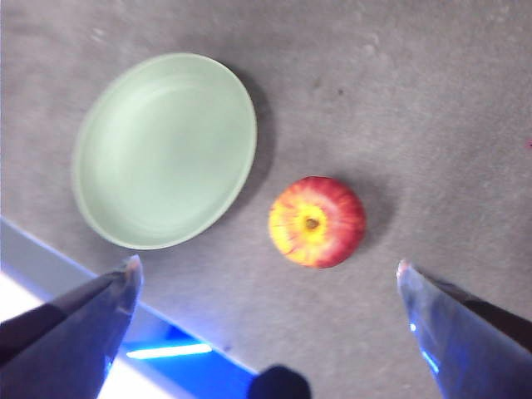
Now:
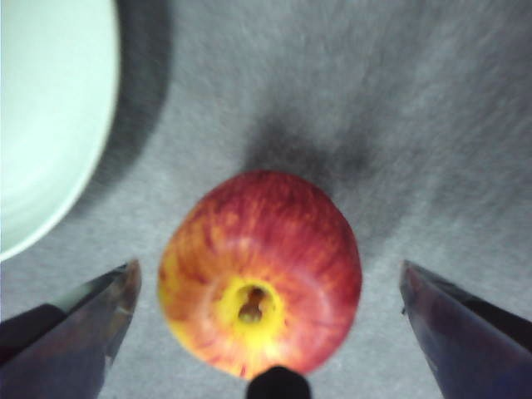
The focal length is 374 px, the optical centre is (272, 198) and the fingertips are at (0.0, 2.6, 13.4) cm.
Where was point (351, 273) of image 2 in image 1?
[354, 201]
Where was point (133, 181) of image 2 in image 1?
[253, 205]
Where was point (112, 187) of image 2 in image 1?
[242, 209]
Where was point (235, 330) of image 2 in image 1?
[303, 234]
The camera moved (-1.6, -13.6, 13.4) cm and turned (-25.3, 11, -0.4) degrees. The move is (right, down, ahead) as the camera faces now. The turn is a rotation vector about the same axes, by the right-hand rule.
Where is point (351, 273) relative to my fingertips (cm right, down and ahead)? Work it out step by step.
In image 1: (354, 201)
Lens distortion: small
Without the rotation = (354, 201) rotated by (25.3, -11, 0.4) degrees = (285, 27)
Disparity in y = 27 − 273 = -246 px
Pixels from centre = 27 − 198 = -171 px
Depth = (focal length × move down − pixels from centre × move ahead) / disparity = (374 × (-13.6) − (-171) × 13.4) / (-246) = (-5086.4 − (-2291.4)) / (-246) = -2795 / (-246) = 11.4 cm
Right of the camera = (x − centre x) × depth / focal length = (351 − 272) × 11.4 / 374 = 2.4 cm
Down from the camera = (y − centre y) × depth / focal length = (273 − 198) × 11.4 / 374 = 2.3 cm
Offset = (right, down, depth) − fingertips = (2.4, 2.3, 11.4) − (0.0, 2.6, 13.4) = (2.4, -0.3, -2.0) cm
Between the fingers? maybe
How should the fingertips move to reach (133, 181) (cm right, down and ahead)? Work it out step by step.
In image 1: (253, 205)
Lens distortion: small
Without the rotation = (253, 205) rotated by (25.3, -11, 0.4) degrees = (173, 26)
Disparity in y = 26 − 181 = -155 px
Pixels from centre = 26 − 198 = -172 px
Depth = (focal length × move down − pixels from centre × move ahead) / disparity = (374 × (-13.6) − (-172) × 13.4) / (-155) = (-5086.4 − (-2304.8)) / (-155) = -2781.6 / (-155) = 17.9 cm
Right of the camera = (x − centre x) × depth / focal length = (133 − 272) × 17.9 / 374 = -6.7 cm
Down from the camera = (y − centre y) × depth / focal length = (181 − 198) × 17.9 / 374 = -0.8 cm
Offset = (right, down, depth) − fingertips = (-6.7, -0.8, 17.9) − (0.0, 2.6, 13.4) = (-6.7, -3.4, 4.5) cm
Between the fingers? no
